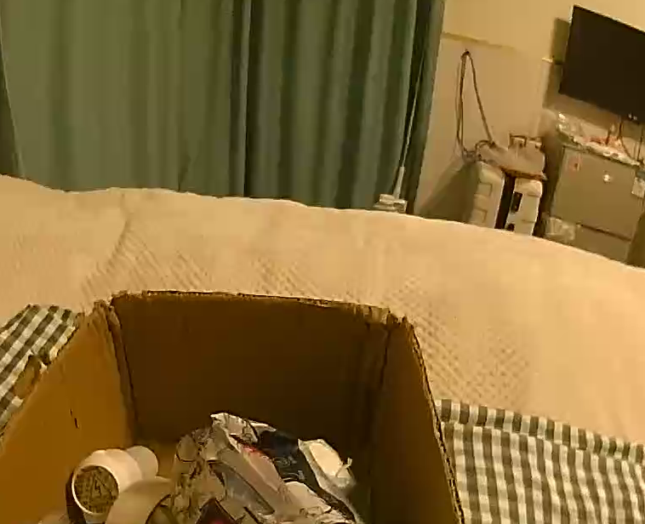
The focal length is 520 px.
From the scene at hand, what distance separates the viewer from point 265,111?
239.7 cm

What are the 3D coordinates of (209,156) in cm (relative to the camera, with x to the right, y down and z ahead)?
(-49.4, -49.0, 230.2)

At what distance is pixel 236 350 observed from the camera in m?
0.369

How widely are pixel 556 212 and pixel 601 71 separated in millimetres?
733

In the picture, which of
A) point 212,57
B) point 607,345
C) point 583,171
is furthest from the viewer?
point 212,57

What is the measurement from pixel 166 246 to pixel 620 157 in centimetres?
185.6

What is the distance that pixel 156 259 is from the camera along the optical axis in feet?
2.031

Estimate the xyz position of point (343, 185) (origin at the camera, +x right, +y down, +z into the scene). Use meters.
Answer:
(0.101, -0.367, 2.494)

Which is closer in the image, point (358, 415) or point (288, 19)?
point (358, 415)

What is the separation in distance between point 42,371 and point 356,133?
7.343ft

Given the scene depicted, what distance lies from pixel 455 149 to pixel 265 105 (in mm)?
879

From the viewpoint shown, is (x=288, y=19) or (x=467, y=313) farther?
(x=288, y=19)

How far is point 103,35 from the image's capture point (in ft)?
4.222

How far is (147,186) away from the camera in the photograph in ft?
5.592

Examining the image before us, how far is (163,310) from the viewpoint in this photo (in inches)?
14.04

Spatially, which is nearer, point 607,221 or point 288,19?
point 607,221

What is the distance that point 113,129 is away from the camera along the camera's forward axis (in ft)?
4.733

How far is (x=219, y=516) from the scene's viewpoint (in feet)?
0.663

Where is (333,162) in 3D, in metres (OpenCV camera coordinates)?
(0.058, -0.474, 2.464)

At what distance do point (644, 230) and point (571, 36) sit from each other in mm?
924

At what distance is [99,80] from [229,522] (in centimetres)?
141.5

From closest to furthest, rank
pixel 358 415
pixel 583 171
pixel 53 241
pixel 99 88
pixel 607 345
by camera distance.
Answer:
pixel 358 415
pixel 607 345
pixel 53 241
pixel 99 88
pixel 583 171

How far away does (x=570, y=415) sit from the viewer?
47.6cm
